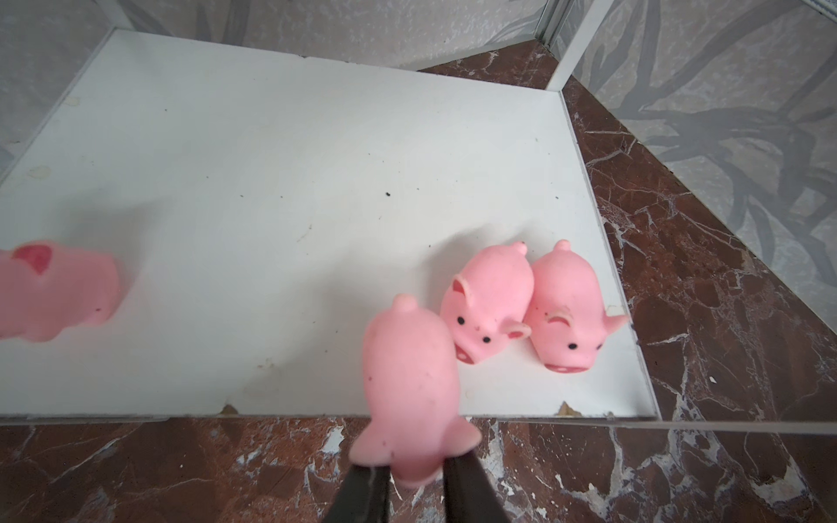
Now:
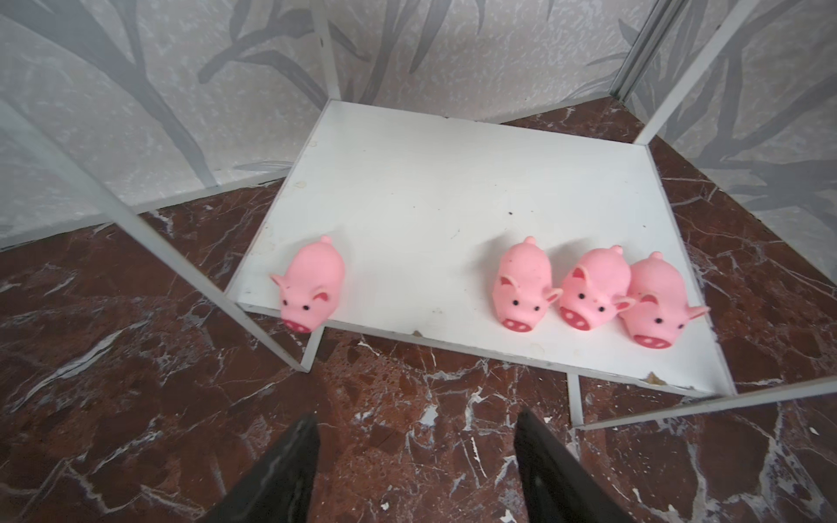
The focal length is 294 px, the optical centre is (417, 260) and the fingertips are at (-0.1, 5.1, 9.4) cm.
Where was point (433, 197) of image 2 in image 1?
[275, 177]
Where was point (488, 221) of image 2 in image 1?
[355, 209]
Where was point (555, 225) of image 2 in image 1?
[447, 207]
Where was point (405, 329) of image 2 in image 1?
[208, 406]
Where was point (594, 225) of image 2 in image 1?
[498, 203]
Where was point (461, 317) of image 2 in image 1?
[304, 368]
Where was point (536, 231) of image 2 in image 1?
[422, 218]
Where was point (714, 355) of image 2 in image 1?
[636, 364]
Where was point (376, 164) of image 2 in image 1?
[185, 130]
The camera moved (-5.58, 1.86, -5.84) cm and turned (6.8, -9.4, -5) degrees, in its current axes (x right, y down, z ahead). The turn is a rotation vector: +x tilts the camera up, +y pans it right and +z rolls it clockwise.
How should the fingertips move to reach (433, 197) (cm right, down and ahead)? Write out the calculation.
In image 1: (275, 177)
Lens distortion: small
Corrected for the turn = (275, 177) rotated by (-6.8, 9.4, 5) degrees = (339, 208)
Shift in x = 339 − 433 = -94 px
Pixels from centre = 339 − 417 = -78 px
Depth = (focal length × move right − pixels from centre × move ahead) / shift = (294 × (-5.58) − (-78) × (-5.84)) / (-94) = (-1640.52 − 455.52) / (-94) = -2096.04 / (-94) = 22.3 cm
Right of the camera ≈ 1.2 cm
Down from the camera ≈ -4.5 cm
From the fingertips = (right, down, depth) − fingertips = (1.2, -4.5, 22.3) − (-0.1, 5.1, 9.4) = (1.3, -9.6, 12.9) cm
Between the fingers? no
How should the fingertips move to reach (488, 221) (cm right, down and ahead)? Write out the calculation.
In image 1: (355, 209)
Lens distortion: small
Corrected for the turn = (355, 209) rotated by (-6.8, 9.4, 5) degrees = (408, 242)
Shift in x = 408 − 488 = -80 px
Pixels from centre = 408 − 417 = -9 px
Depth = (focal length × move right − pixels from centre × move ahead) / shift = (294 × (-5.58) − (-9) × (-5.84)) / (-80) = (-1640.52 − 52.56) / (-80) = -1693.08 / (-80) = 21.2 cm
Right of the camera ≈ 5.1 cm
Down from the camera ≈ -2.6 cm
From the fingertips = (right, down, depth) − fingertips = (5.1, -2.6, 21.2) − (-0.1, 5.1, 9.4) = (5.2, -7.7, 11.8) cm
Between the fingers? no
